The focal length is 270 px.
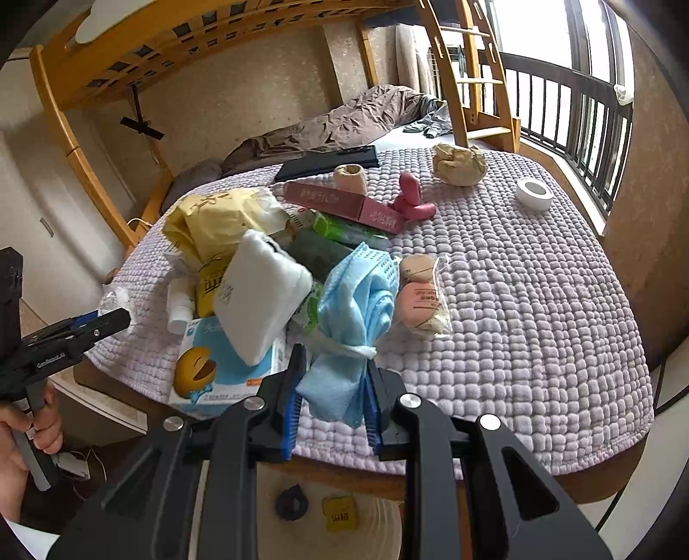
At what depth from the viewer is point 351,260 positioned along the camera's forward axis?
0.109 meters

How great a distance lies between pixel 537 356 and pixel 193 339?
0.859ft

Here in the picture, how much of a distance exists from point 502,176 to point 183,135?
241.9cm

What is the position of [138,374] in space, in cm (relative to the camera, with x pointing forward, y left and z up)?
(21.2, 20.1, -8.7)

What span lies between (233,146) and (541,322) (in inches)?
99.12

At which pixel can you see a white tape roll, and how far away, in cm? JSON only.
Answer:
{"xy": [534, 194], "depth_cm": 22.2}

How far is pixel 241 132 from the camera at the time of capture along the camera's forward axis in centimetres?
197.4

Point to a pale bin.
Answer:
(366, 526)

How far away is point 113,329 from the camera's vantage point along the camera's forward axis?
0.549 ft

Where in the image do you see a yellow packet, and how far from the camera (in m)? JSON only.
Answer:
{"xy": [340, 513], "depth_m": 0.342}

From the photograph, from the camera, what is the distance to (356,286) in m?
0.097

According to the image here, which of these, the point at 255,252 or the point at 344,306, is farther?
the point at 255,252

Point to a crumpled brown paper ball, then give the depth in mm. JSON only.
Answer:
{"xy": [459, 166], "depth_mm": 251}

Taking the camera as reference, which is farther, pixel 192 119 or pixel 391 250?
pixel 192 119

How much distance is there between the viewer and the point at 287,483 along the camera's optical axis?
39.1cm

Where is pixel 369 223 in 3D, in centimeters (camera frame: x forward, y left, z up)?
(20.3, -2.9, 5.2)

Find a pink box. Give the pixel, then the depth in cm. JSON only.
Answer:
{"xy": [345, 205], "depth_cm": 19.7}

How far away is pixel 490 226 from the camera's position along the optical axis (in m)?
0.226

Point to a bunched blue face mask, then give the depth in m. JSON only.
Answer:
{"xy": [358, 302], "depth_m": 0.098}

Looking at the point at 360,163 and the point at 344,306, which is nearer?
the point at 344,306

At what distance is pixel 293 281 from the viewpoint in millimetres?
165

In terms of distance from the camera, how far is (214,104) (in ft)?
5.570

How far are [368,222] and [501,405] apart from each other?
0.164m
